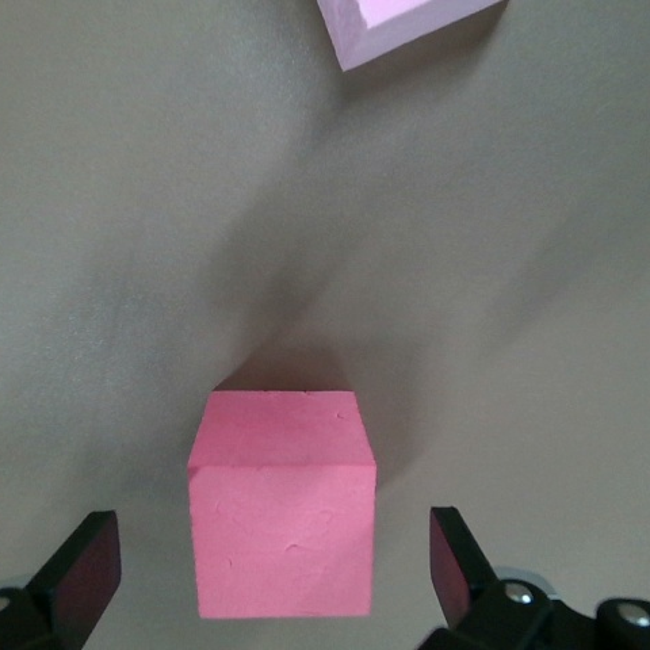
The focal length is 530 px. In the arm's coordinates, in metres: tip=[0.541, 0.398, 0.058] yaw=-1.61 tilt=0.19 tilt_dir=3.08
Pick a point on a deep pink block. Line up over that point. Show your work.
Deep pink block: pixel (283, 503)
Where the gripper would land: (274, 517)
Error right in the picture ~ 0.004 m
Error up in the picture ~ 0.010 m
Picture right, in the arm's axes = (cos(yaw), sin(yaw)) = (cos(-1.61), sin(-1.61)) = (-0.039, -0.999)
Picture up, in the arm's axes = (-sin(yaw), cos(yaw)) = (0.999, -0.039)
Move = error right * picture right + error up * picture up = 0.004 * (-0.039, -0.999) + 0.010 * (0.999, -0.039) = (0.010, -0.004) m
Target = tip + move = (0.541, 0.398) + (0.010, -0.004) = (0.551, 0.394) m
Distance to move = sqrt(0.010**2 + (-0.004)**2) = 0.011 m
Lined up to begin with (within 0.02 m)? 0.011 < 0.02, so yes
